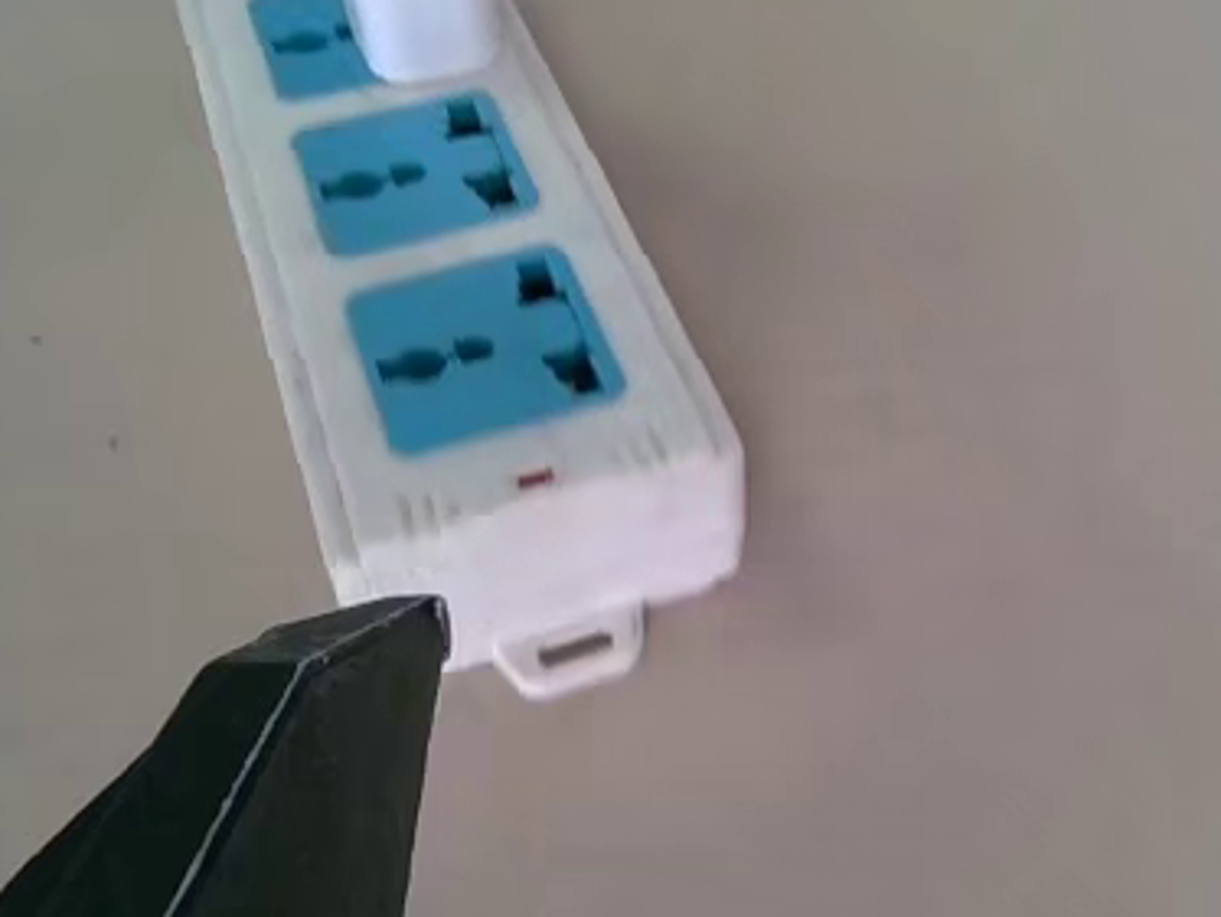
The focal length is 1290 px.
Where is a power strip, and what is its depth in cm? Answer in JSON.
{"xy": [510, 432], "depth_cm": 17.5}
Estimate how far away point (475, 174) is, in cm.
20.8
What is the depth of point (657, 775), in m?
0.19
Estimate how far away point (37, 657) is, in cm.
19.7
